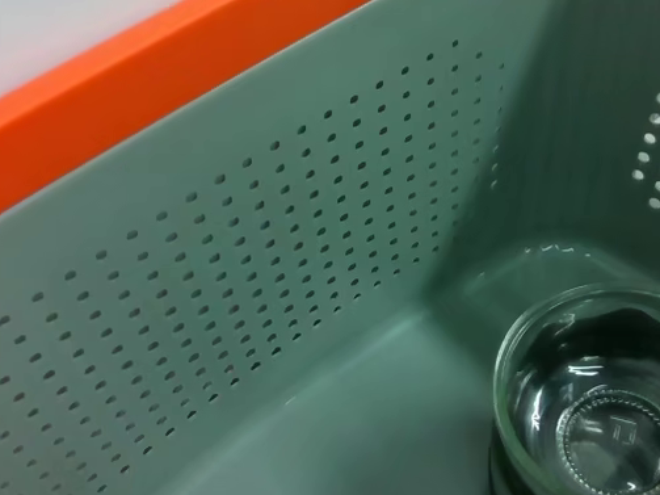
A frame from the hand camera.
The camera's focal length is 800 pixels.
| further back: point (113, 451) or point (600, 210) | point (600, 210) |
| distance from camera to point (239, 311) | 0.28 metres |
| nearer the camera, point (644, 238) or point (571, 29) | point (571, 29) |
| 3D distance between point (7, 66) and point (600, 210) | 0.25 metres |
| depth order point (252, 185) vs point (7, 66) - farther | point (252, 185) |
